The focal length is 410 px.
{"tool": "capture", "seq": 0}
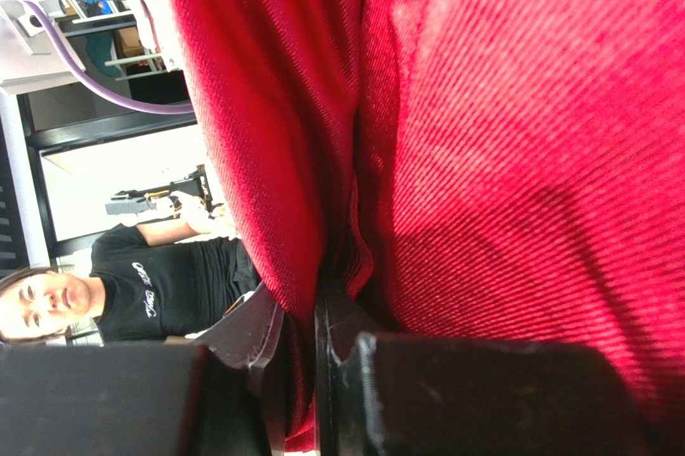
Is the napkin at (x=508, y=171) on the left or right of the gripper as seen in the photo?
right

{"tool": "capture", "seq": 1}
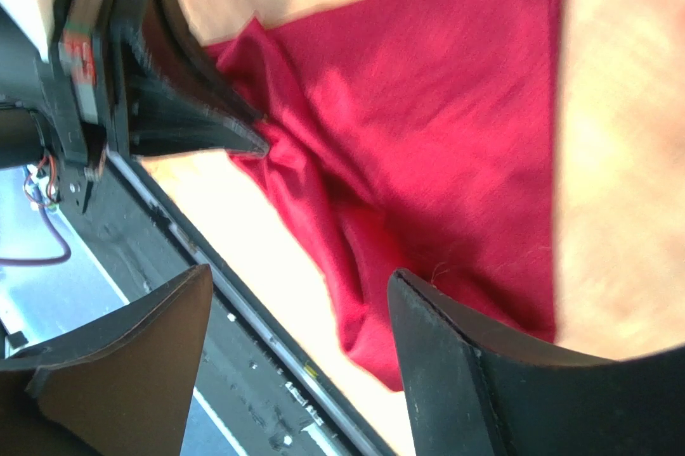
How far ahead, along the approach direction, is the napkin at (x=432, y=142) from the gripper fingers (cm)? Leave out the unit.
7.7

